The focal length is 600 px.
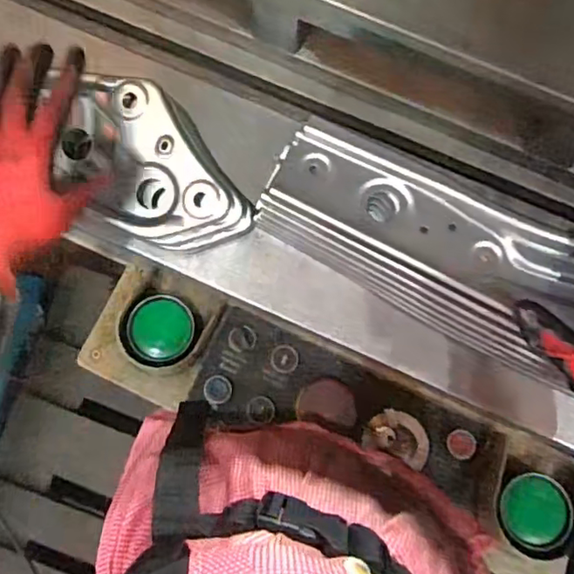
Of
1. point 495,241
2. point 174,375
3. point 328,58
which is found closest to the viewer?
point 495,241

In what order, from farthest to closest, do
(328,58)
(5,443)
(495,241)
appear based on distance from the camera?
(5,443) > (328,58) > (495,241)

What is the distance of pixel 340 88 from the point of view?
1.721 ft

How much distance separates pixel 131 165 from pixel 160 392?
0.869 ft

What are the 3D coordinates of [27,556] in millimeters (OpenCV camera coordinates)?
(-623, 646, 1396)

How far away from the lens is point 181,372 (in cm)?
64.1

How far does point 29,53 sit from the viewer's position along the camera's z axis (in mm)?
428

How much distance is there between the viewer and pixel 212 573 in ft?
0.90

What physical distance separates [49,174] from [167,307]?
295mm

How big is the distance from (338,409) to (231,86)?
13.28 inches

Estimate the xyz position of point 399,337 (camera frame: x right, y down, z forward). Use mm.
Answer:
(95, 43, 527)

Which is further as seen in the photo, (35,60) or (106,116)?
(106,116)

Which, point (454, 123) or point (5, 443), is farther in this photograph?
point (5, 443)

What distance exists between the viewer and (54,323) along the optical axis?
4.591 ft

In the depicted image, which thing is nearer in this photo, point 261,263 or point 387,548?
point 387,548

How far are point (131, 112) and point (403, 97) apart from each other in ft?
0.75

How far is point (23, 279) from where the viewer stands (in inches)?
53.69

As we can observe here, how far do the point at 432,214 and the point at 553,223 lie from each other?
16.0 centimetres

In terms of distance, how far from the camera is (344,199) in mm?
469

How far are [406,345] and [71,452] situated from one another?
1.19 metres

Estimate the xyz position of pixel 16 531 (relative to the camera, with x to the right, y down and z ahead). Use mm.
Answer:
(-646, 583, 1383)

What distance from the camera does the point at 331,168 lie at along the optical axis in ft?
1.52

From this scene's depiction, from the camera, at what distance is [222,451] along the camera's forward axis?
0.47m
